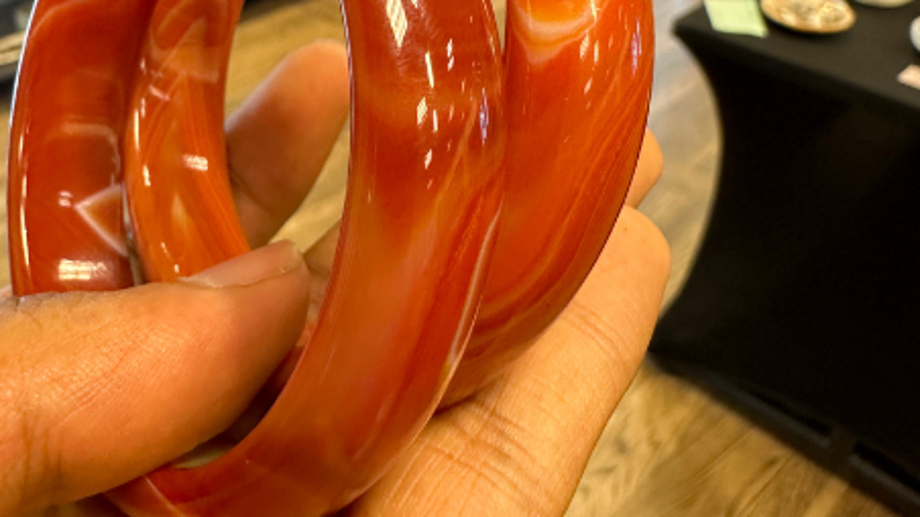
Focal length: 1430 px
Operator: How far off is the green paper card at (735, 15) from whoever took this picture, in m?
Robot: around 1.559 m
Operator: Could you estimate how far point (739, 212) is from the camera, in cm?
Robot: around 163.2 cm
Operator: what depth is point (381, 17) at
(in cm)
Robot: around 76.3 cm
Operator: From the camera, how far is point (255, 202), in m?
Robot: around 1.185 m
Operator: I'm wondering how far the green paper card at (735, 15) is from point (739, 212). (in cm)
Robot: around 23.5 cm
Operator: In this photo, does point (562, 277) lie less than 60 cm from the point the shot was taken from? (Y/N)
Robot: N
